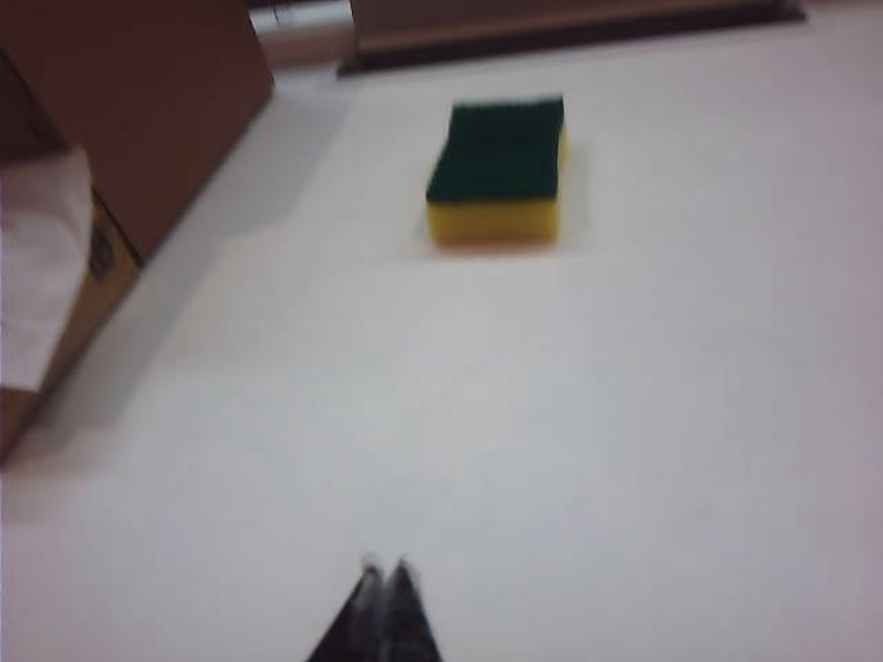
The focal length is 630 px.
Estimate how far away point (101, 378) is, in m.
0.314
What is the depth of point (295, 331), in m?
0.316
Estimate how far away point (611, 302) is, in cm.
29.4
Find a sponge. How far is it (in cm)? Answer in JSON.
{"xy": [491, 189], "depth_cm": 32.7}
